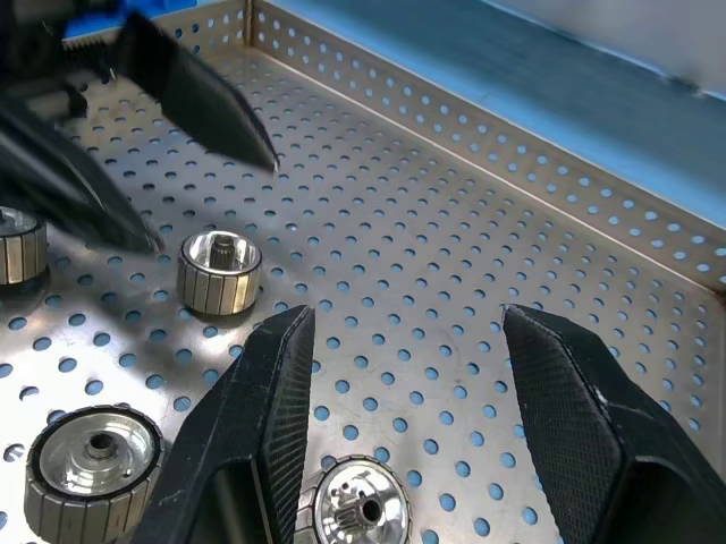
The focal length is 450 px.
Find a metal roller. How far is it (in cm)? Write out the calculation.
Pixel: (218, 283)
Edges: (215, 314), (222, 231)
Size in the image = √((222 - 215)² + (314 - 231)²) = 83 px
True size ≈ 3.8 cm
Depth = focal length × true size / size in the image = 450 × 3.8 / 83 = 20.6 cm
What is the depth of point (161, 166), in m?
0.262
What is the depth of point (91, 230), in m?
0.116
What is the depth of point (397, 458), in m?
0.183
